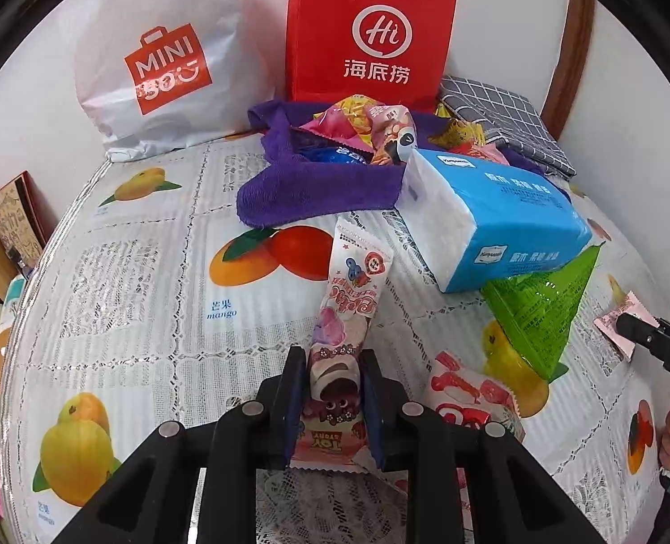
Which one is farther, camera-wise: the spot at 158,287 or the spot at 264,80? I think the spot at 264,80.
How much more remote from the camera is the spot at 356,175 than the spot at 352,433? Around 9.6 cm deeper.
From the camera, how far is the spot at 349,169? Looks like 18.6 cm.
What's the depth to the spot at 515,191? Roughly 15.0 cm.
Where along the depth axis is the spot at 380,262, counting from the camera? Roughly 13.7 cm from the viewpoint.
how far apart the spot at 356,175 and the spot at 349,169 About 0.7 cm.
